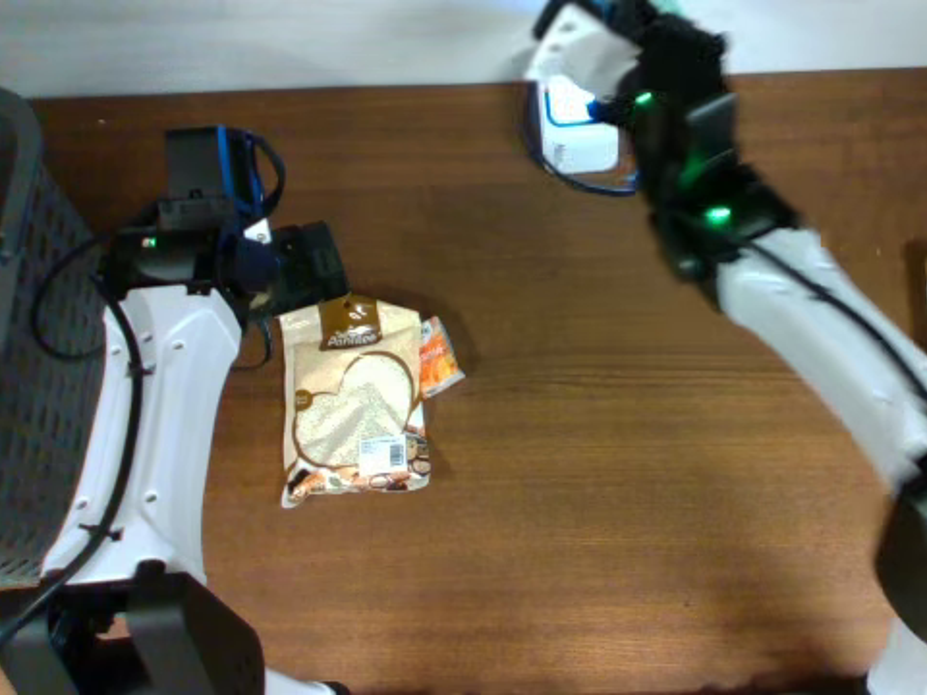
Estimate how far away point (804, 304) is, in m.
0.535
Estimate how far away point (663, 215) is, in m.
0.606
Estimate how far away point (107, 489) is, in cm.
44.2
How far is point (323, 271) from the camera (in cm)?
74.1
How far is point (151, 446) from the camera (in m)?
0.456
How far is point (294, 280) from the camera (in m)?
0.718
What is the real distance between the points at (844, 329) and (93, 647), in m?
0.448
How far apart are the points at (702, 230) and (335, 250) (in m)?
0.327
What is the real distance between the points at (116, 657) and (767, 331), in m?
0.414
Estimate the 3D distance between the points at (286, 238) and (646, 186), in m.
0.298
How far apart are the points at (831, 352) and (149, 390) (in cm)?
38.0
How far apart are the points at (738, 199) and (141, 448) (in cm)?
39.4
